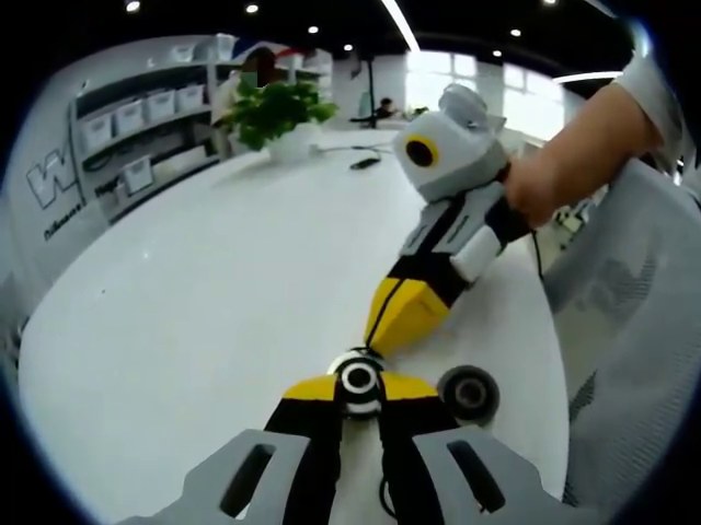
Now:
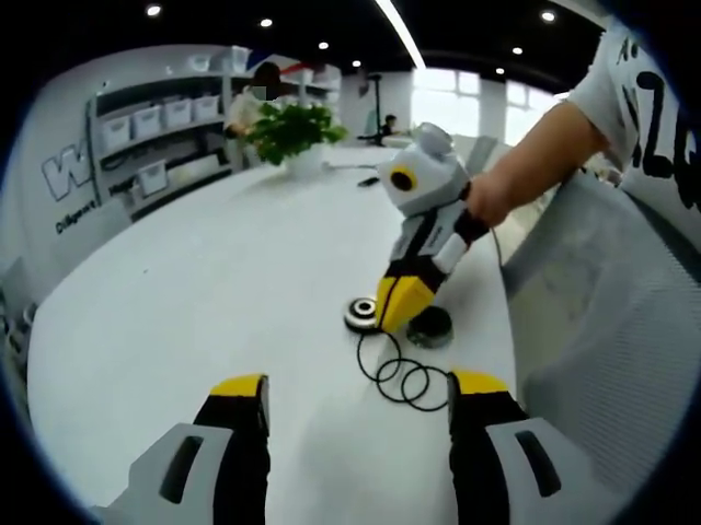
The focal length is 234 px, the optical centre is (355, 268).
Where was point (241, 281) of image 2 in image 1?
[193, 309]
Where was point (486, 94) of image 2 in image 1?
[483, 77]
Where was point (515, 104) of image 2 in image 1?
[513, 87]
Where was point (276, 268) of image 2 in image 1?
[238, 288]
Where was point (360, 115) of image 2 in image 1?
[353, 97]
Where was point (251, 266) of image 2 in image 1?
[208, 284]
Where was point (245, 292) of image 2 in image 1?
[196, 327]
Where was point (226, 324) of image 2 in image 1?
[171, 378]
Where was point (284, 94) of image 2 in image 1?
[274, 80]
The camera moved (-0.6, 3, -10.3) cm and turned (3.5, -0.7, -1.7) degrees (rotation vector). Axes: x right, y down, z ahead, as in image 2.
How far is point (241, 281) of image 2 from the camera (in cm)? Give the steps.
In image 1: (193, 309)
Lens distortion: too large to triangulate
Depth by eye ~ 29.5 cm
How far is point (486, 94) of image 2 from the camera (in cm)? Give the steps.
In image 1: (483, 77)
Lens distortion: too large to triangulate
Depth by eye ~ 291.3 cm
